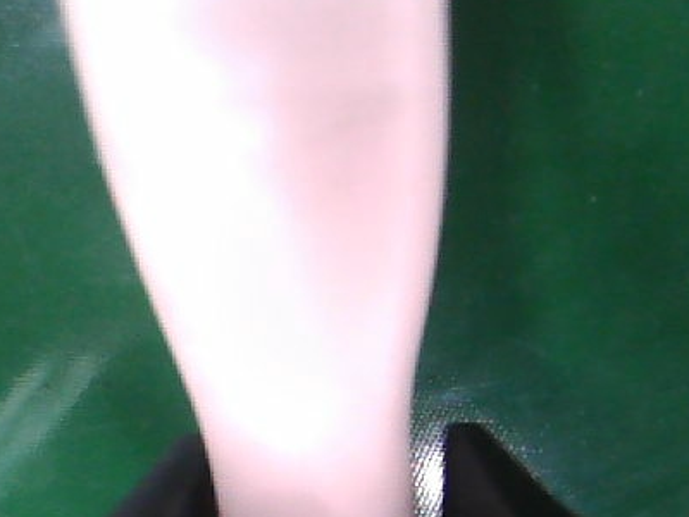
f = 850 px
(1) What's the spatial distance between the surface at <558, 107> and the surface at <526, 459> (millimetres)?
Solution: The surface at <558, 107> and the surface at <526, 459> sit about 71 millimetres from each other.
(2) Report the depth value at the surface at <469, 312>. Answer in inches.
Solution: The surface at <469, 312> lies at roughly 6.3 inches from the camera.
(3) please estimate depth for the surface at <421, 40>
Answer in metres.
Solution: From the lens, the surface at <421, 40> is about 0.089 metres away.
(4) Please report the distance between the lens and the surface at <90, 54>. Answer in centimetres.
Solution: From where the picture was taken, the surface at <90, 54> is about 9.2 centimetres away.
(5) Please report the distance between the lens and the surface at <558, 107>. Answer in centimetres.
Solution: The depth of the surface at <558, 107> is 14.5 centimetres.
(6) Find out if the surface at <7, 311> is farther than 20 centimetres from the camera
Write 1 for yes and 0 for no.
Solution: 0
